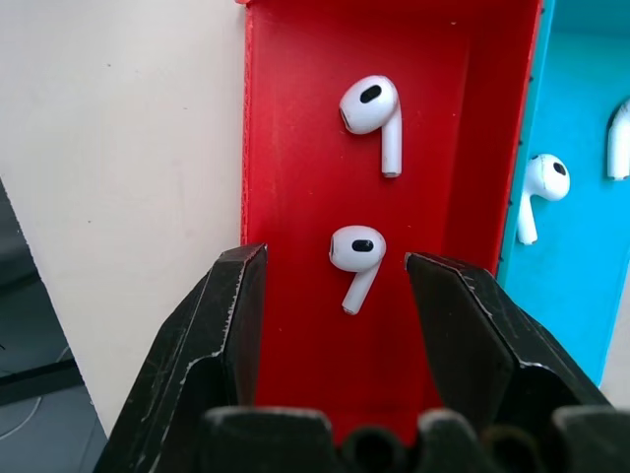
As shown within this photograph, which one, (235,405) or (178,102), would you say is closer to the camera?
(235,405)

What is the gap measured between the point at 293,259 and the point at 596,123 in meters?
0.116

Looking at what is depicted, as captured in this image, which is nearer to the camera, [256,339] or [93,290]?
[256,339]

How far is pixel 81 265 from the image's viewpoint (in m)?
0.129

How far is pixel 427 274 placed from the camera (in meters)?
0.096

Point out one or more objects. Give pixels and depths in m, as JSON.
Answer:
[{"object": "earbud", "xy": [354, 258], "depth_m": 0.123}]

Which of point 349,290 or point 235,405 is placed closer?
point 235,405

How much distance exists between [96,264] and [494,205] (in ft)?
0.414

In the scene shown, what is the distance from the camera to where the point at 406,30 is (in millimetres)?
120

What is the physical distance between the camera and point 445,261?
0.296ft

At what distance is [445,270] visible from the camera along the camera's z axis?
0.267ft

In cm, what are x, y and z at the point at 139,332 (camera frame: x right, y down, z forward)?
(-6.0, 3.4, 13.5)

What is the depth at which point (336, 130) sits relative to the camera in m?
0.126

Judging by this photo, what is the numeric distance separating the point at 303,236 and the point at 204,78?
2.32 inches

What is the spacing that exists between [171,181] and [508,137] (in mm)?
102

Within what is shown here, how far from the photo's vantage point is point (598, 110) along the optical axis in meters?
0.134

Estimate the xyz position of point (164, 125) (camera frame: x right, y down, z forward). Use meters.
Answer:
(-0.046, -0.035, 0.123)

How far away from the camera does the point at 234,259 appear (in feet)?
0.288
